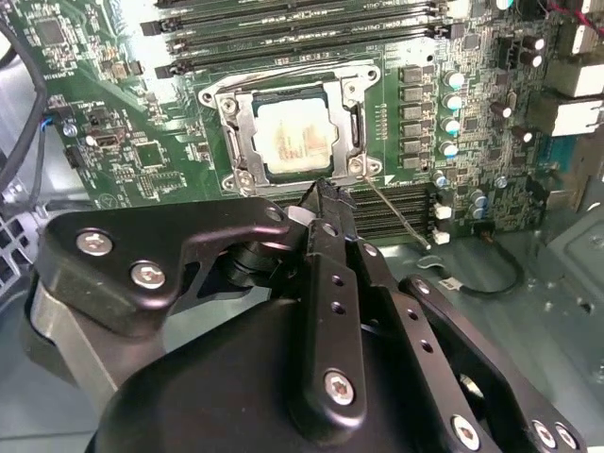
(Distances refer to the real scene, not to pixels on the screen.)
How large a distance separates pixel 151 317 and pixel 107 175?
0.676 feet

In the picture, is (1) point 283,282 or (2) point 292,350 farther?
(1) point 283,282

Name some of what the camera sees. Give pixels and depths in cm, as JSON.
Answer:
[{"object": "cpu cover", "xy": [237, 132], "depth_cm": 21.9}, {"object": "thin lever", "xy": [404, 222], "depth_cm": 25.1}, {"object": "green board", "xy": [123, 142], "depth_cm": 22.7}]

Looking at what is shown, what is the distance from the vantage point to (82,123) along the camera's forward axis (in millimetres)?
222

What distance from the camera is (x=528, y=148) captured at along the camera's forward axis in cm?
23.0

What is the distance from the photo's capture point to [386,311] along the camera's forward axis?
94mm

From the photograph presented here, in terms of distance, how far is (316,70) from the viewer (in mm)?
204

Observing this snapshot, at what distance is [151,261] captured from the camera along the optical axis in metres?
0.072

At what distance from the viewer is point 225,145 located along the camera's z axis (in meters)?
0.229

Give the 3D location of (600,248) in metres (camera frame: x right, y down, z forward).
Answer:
(0.150, 0.012, 0.184)

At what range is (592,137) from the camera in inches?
7.94

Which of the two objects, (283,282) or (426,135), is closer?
(283,282)

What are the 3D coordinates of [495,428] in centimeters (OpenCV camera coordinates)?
(4.4, 4.6, 8.3)

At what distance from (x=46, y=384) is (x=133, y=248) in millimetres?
192

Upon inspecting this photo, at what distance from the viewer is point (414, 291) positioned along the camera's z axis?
113 mm

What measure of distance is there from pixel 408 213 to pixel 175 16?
18.0cm

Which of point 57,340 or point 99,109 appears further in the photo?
point 99,109

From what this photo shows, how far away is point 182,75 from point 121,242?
16.3cm
